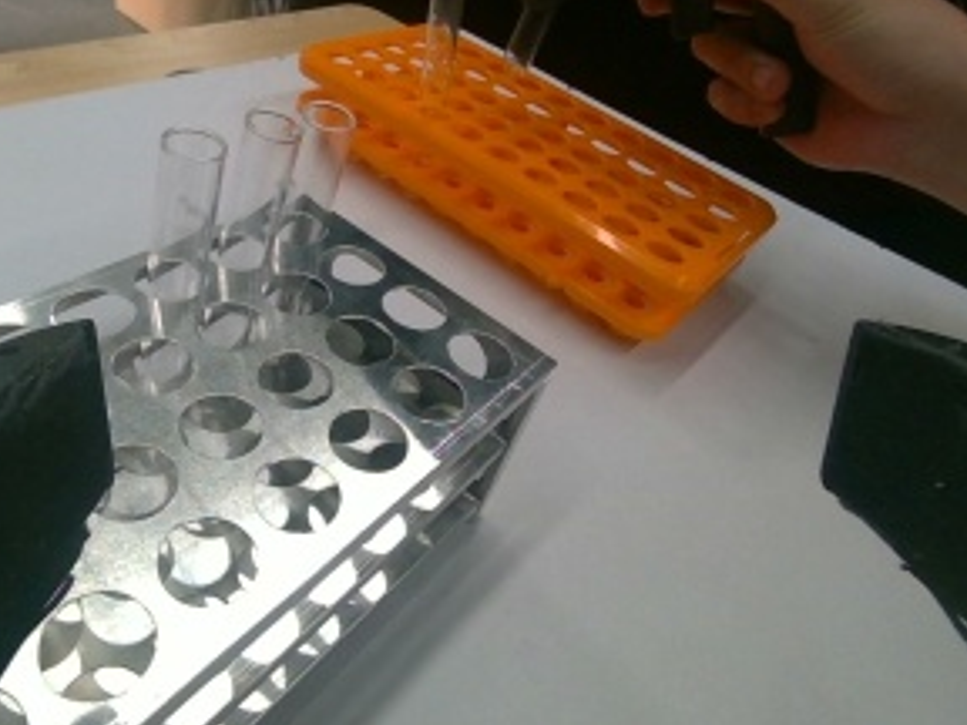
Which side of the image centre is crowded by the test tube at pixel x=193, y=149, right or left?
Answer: left
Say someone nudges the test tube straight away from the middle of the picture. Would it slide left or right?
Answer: left
